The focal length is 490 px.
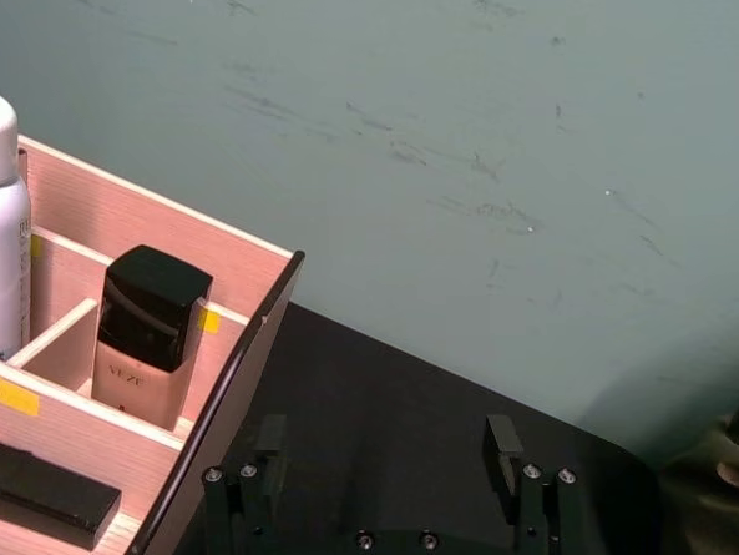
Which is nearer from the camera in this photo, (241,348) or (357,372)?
(241,348)

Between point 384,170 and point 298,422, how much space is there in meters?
0.208

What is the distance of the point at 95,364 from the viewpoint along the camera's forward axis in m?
0.222

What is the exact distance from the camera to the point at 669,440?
487 millimetres

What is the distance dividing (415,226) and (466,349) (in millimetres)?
137

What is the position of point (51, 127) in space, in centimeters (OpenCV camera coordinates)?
(-28.8, -13.6, 43.8)

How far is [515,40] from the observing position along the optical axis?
0.340m

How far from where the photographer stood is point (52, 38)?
15.67 inches

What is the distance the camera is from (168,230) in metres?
0.276

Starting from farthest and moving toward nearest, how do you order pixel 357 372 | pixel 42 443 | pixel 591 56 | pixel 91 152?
1. pixel 91 152
2. pixel 357 372
3. pixel 591 56
4. pixel 42 443

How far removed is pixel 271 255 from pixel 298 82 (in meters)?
0.178

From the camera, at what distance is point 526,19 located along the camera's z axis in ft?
1.090

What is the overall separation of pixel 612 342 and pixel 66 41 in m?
0.535

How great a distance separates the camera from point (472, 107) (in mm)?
367

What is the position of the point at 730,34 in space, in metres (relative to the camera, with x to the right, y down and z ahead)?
(0.233, -0.157, 0.316)

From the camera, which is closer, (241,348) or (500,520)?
(241,348)

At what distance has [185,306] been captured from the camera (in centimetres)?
19.7

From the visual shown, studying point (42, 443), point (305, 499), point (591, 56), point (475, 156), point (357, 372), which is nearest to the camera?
point (42, 443)

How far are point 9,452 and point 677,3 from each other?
44.2 cm

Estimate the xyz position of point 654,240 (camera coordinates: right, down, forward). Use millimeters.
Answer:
(227, -30, 390)

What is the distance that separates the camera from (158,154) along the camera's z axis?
43.2 cm

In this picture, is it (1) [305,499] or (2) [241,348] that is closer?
(2) [241,348]

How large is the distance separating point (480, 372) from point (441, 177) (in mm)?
201
